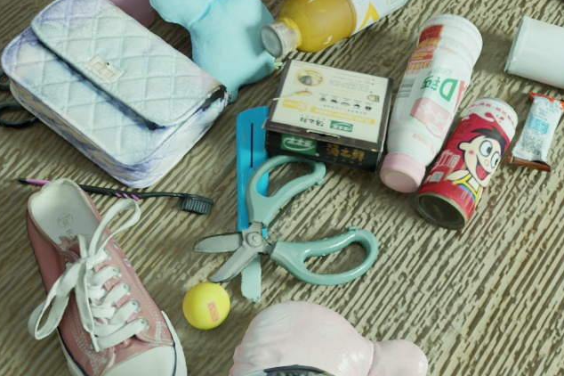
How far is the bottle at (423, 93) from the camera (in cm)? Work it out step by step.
Edges: (462, 16), (393, 189)
Physical size across the line of sight ≈ 18.7 cm
Size in pixels = √((462 - 393)² + (189 - 16)²) = 186 px
Focal length ≈ 820 px
Depth = focal length × physical size / size in pixels = 820 × 18.7 / 186 = 82.4 cm
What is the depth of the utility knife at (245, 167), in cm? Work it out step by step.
Edges: (252, 108), (252, 300)
Physical size across the line of sight ≈ 18.3 cm
Size in pixels = 300 - 108 = 192 px
Depth = focal length × physical size / size in pixels = 820 × 18.3 / 192 = 78.2 cm
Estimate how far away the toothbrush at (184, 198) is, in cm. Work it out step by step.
Edges: (19, 177), (210, 209)
Physical size across the line of sight ≈ 18.4 cm
Size in pixels = √((210 - 19)² + (209 - 177)²) = 194 px
Depth = focal length × physical size / size in pixels = 820 × 18.4 / 194 = 77.8 cm
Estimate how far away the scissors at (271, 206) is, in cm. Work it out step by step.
Edges: (195, 245), (378, 245)
Physical size across the line of sight ≈ 16.9 cm
Size in pixels = 378 - 195 = 183 px
Depth = focal length × physical size / size in pixels = 820 × 16.9 / 183 = 75.7 cm
